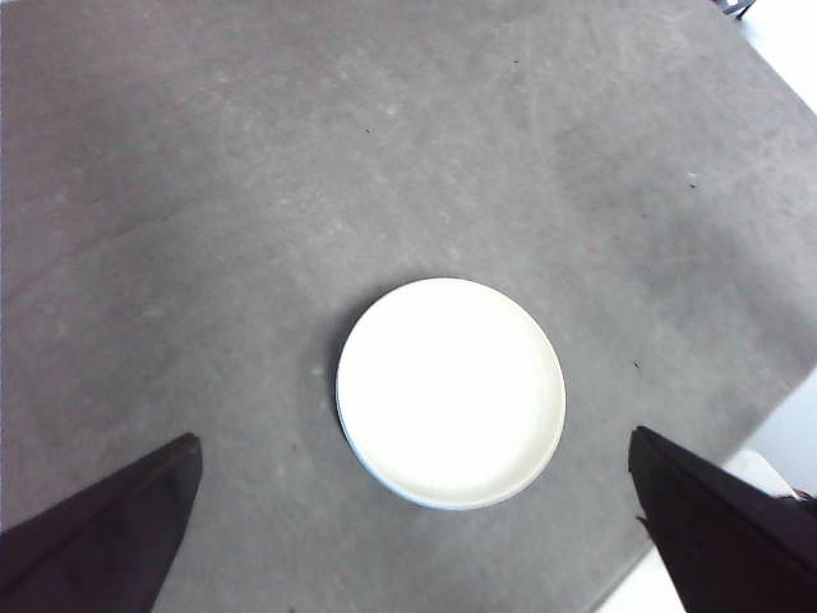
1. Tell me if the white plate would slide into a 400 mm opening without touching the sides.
Yes.
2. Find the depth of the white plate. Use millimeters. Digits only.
520
